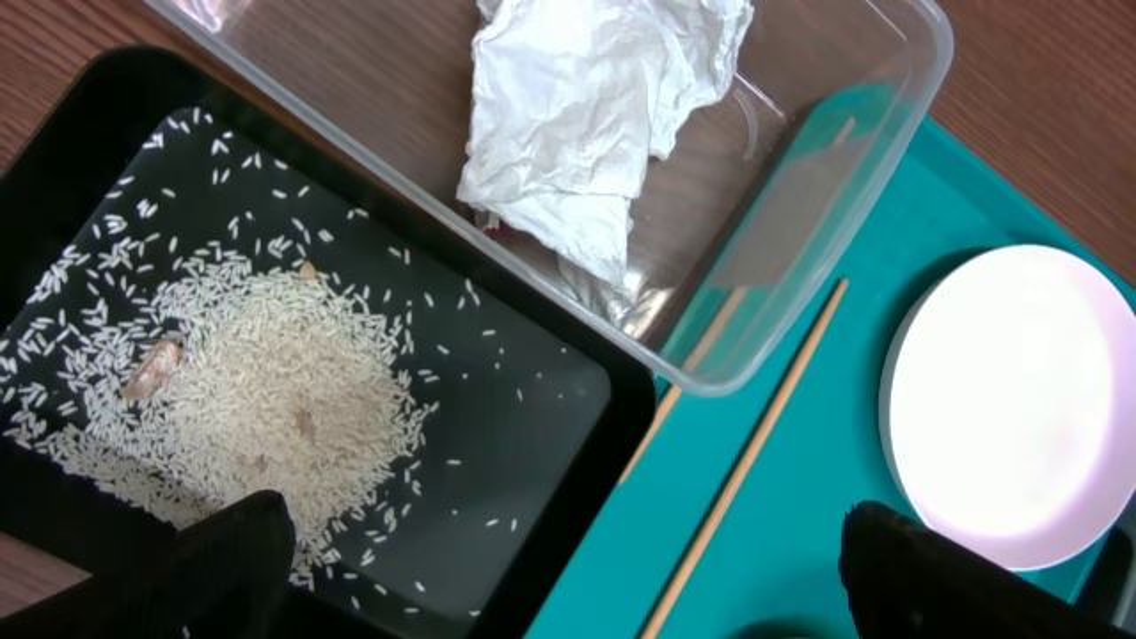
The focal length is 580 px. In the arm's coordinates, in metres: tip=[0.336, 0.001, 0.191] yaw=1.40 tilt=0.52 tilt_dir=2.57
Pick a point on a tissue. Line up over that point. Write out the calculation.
Tissue: at (597, 70)
Going straight down, the gripper lands at: (484, 394)
Gap right in the image ~ 0.043 m
Gap up in the image ~ 0.146 m
Image right, in the arm's axes = (cos(yaw), sin(yaw)) = (cos(1.40), sin(1.40)) = (0.170, 0.985)
Image up, in the arm's axes = (-sin(yaw), cos(yaw)) = (-0.985, 0.170)
Move = gap right * image right + gap up * image up = 0.043 * (0.170, 0.985) + 0.146 * (-0.985, 0.170) = (-0.136, 0.067) m
New position = tip + move = (0.336, 0.001) + (-0.136, 0.067) = (0.200, 0.068) m
Length of the move = sqrt((-0.136)**2 + 0.067**2) = 0.152 m
Lined up already (within 0.02 m)? 0.152 >= 0.02, so no
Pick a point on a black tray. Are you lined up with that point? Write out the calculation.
Black tray: at (542, 449)
Going straight down, the gripper lands at: (484, 394)
Gap right in the image ~ 0.029 m
Gap up in the image ~ -0.028 m
Image right, in the arm's axes = (cos(yaw), sin(yaw)) = (cos(1.40), sin(1.40)) = (0.170, 0.985)
Image up, in the arm's axes = (-sin(yaw), cos(yaw)) = (-0.985, 0.170)
Move = gap right * image right + gap up * image up = 0.029 * (0.170, 0.985) + (-0.028) * (-0.985, 0.170) = (0.033, 0.024) m
New position = tip + move = (0.336, 0.001) + (0.033, 0.024) = (0.369, 0.025) m
Length of the move = sqrt(0.033**2 + 0.024**2) = 0.041 m
Lined up (within 0.02 m)? 0.041 >= 0.02, so no
